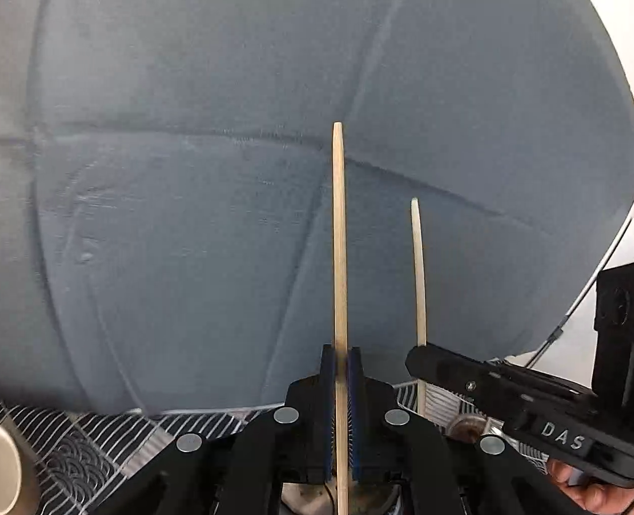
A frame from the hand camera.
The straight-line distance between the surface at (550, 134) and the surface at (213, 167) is thirty-five centimetres.
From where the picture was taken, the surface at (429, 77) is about nineteen centimetres away.
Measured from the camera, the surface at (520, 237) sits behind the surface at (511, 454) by twenty-nine centimetres.
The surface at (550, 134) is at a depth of twenty-six centimetres.
